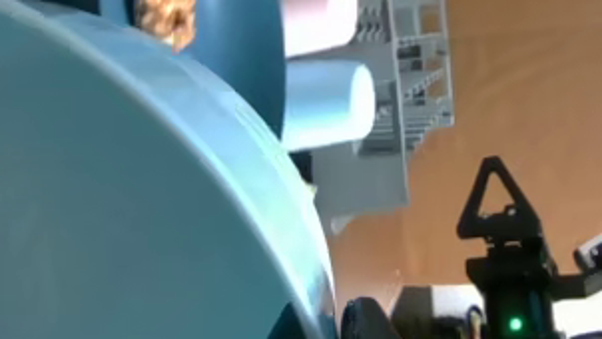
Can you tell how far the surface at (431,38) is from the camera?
98.3 cm or so.
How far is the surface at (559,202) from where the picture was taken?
Somewhere near 100.8 cm.
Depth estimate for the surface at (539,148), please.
About 100.1 cm from the camera.
